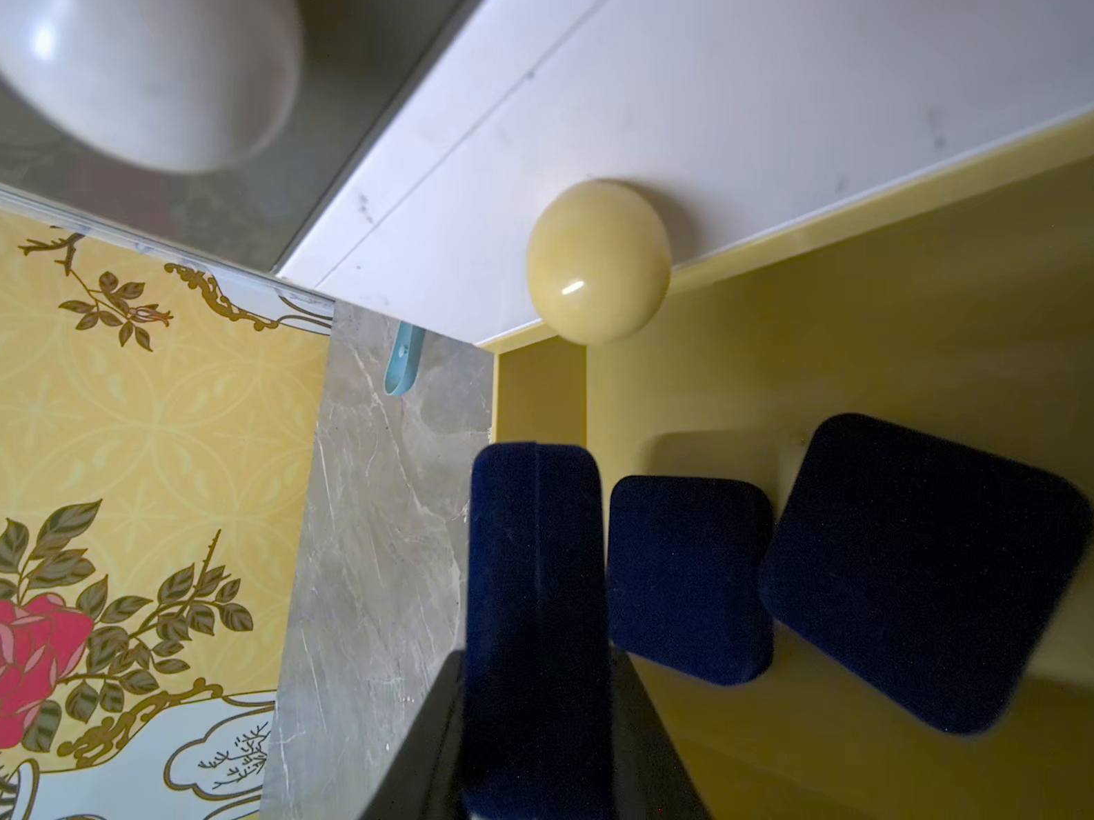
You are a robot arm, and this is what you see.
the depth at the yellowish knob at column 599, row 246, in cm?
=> 8.3 cm
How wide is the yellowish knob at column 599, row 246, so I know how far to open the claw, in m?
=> 0.027 m
